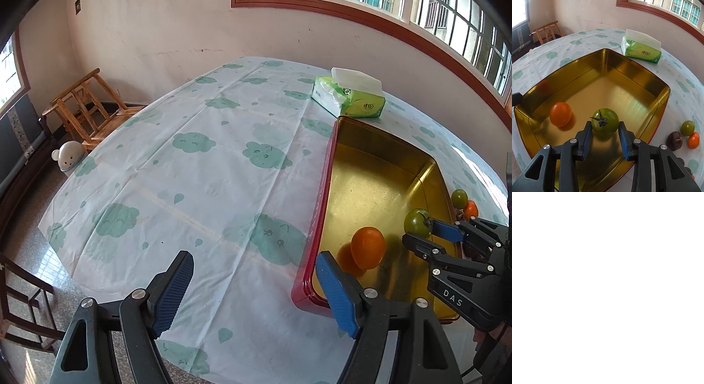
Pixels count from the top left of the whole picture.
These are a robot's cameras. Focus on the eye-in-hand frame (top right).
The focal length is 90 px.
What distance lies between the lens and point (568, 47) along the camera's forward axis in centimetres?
29.2

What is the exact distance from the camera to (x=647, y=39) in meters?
0.237

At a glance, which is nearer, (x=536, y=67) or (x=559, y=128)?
(x=559, y=128)

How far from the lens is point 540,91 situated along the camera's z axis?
0.128m

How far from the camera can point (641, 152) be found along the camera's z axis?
59 millimetres

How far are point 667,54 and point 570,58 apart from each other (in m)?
0.482

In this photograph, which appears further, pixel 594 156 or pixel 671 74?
pixel 671 74

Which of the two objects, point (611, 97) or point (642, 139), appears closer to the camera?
point (642, 139)

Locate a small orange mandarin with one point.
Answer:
(694,140)

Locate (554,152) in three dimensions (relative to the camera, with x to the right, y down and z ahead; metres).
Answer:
(-0.046, 0.049, 0.058)

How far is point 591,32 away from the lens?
0.426 meters

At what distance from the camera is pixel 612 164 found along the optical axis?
108mm

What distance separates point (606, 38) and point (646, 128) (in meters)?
0.421

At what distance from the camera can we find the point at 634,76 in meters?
0.202

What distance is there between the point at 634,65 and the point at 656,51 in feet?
0.493

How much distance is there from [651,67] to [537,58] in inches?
16.13

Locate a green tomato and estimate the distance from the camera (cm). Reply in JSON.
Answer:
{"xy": [606, 122], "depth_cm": 10.1}

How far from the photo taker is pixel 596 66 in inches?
8.60

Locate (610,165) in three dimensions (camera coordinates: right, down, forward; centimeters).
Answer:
(0.5, 10.4, 10.6)

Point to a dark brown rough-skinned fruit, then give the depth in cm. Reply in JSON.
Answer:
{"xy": [675, 141], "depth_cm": 11.3}
